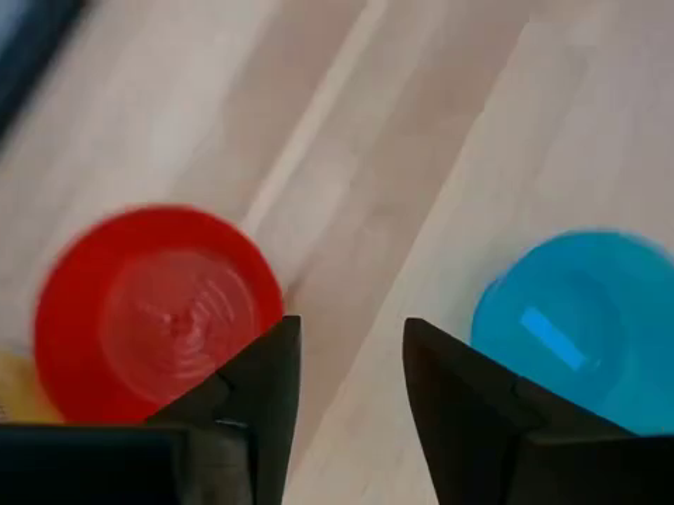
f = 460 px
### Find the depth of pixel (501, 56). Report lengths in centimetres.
29.4 cm

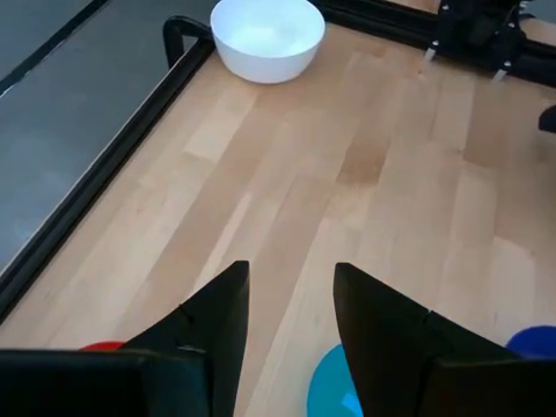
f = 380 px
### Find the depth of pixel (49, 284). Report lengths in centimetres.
35.7 cm

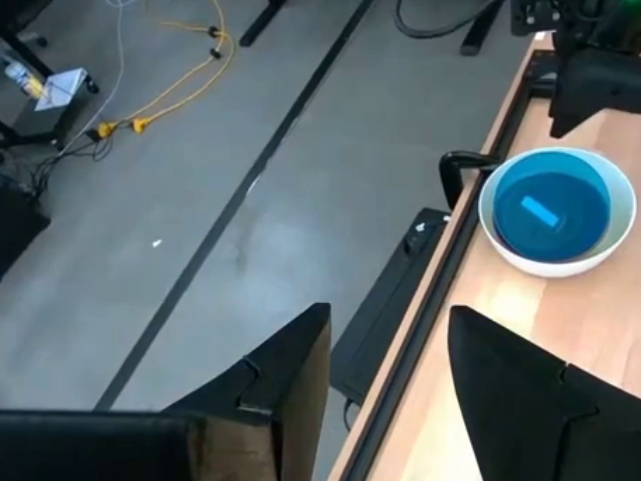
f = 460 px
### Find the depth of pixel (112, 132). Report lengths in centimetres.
275.1 cm

